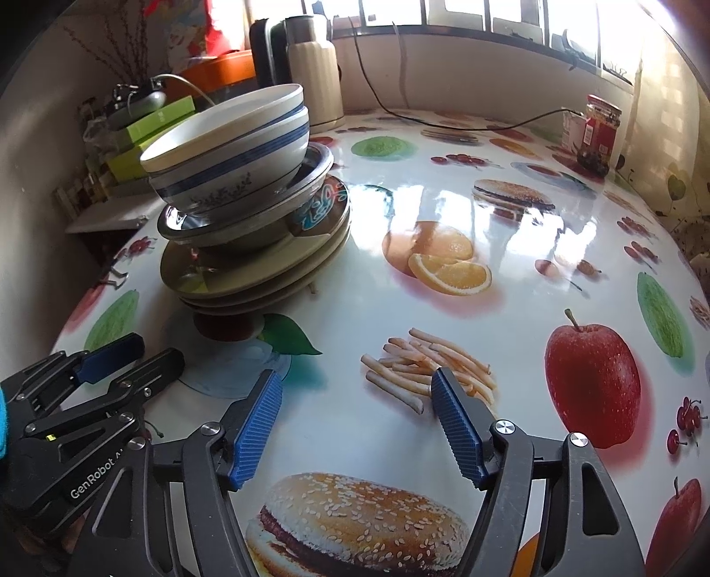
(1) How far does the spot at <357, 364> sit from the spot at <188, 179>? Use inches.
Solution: 5.0 inches
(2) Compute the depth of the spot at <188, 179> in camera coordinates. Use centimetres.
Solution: The camera is 10.6 centimetres from the spot at <188, 179>.
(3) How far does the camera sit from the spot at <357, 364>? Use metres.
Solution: Its depth is about 0.135 metres.
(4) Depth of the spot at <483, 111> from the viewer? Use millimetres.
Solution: Roughly 456 millimetres.
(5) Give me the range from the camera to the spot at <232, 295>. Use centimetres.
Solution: Close to 13.8 centimetres.
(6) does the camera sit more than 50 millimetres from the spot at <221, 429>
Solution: yes
